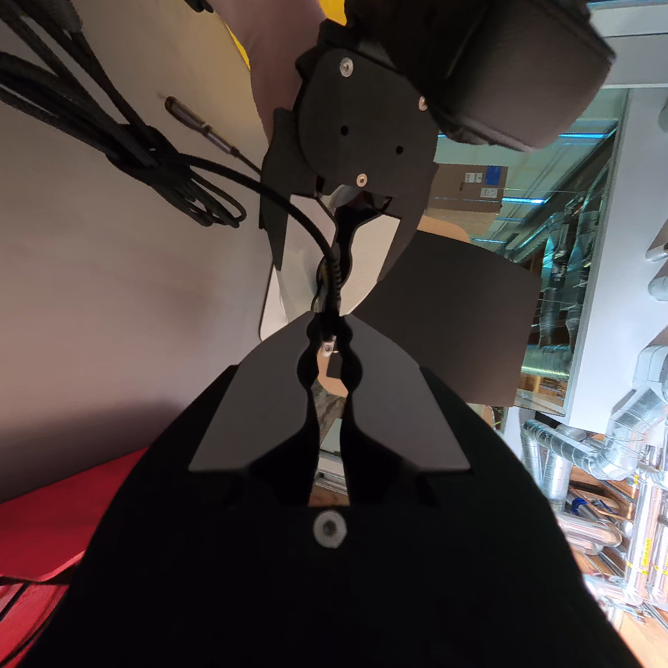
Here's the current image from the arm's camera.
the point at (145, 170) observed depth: 0.13 m
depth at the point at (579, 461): 2.37 m
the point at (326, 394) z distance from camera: 4.23 m
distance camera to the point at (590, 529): 2.49 m
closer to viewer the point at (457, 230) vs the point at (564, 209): the point at (457, 230)
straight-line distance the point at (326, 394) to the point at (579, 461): 2.87 m
